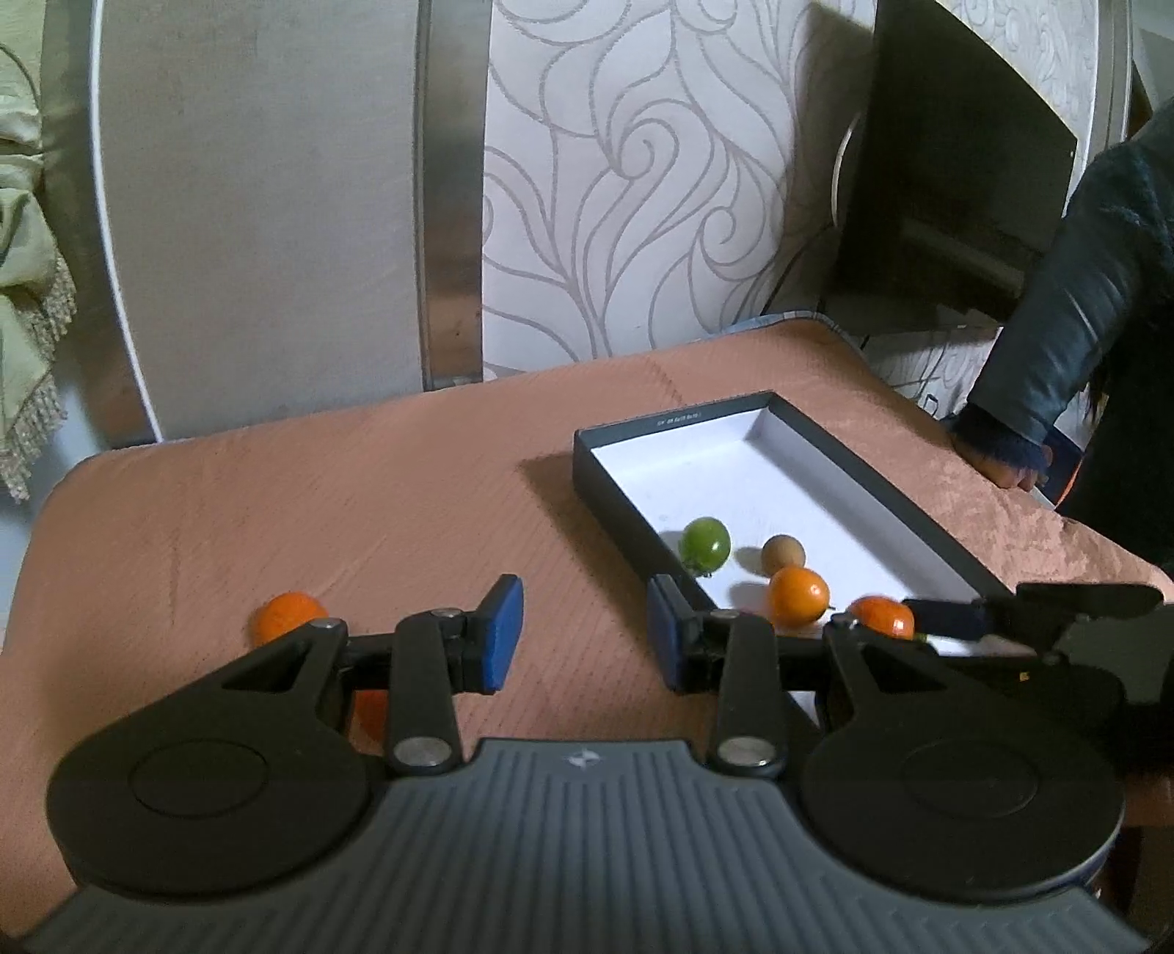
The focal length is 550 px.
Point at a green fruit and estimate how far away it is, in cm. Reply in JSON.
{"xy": [703, 548], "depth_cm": 29.5}
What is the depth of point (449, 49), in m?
0.339
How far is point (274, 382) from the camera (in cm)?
44.2
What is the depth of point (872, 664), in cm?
8.2
